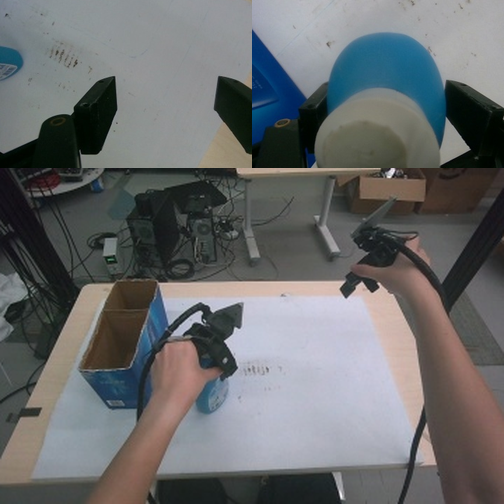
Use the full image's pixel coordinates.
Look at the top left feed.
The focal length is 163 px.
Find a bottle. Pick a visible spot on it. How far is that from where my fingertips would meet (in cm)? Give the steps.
Where the fingertips would meet: at (164, 87), depth ≈ 11.2 cm
Bottle: at (6, 61), depth ≈ 29.5 cm
Ahead = object depth − fingertip depth = 29.5 − 11.2 = 18.3 cm
Right of the fingertips ≈ -27.4 cm
Down from the fingertips ≈ -3.7 cm
Straight-line distance = √(ahead² + right² + down²) = √(18.3² + (-27.4)² + (-3.7)²) = 33.2 cm
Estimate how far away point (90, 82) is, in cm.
32.6
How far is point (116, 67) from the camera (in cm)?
32.4
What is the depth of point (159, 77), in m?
0.320
